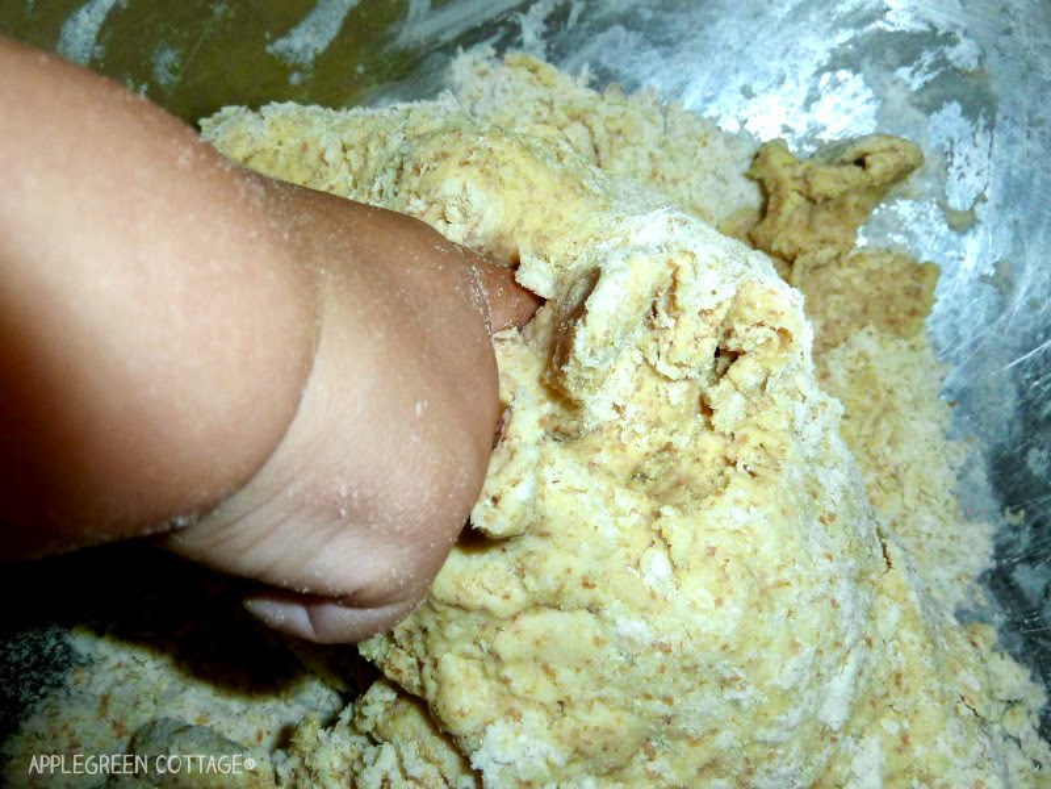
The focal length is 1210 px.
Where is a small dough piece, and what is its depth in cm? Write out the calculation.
Location: (825, 192)
Opposite edges: (749, 233), (915, 146)
Apparent size = sqrt((915 - 749)^2 + (233 - 146)^2) = 187 px
Actual size: about 2.9 cm
Depth = focal length * actual size / apparent size = 1210 * 2.9 / 187 = 18.8 cm
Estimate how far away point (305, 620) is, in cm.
13.5
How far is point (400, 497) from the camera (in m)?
0.116
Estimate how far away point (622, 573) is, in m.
0.136
